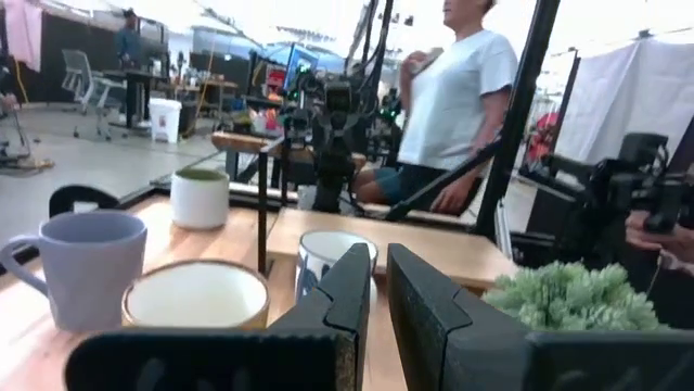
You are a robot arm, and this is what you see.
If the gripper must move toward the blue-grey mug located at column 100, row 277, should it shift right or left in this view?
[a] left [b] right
a

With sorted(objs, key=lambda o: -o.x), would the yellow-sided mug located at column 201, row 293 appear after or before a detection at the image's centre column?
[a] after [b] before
a

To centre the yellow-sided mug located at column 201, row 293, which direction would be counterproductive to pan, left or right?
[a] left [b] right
b

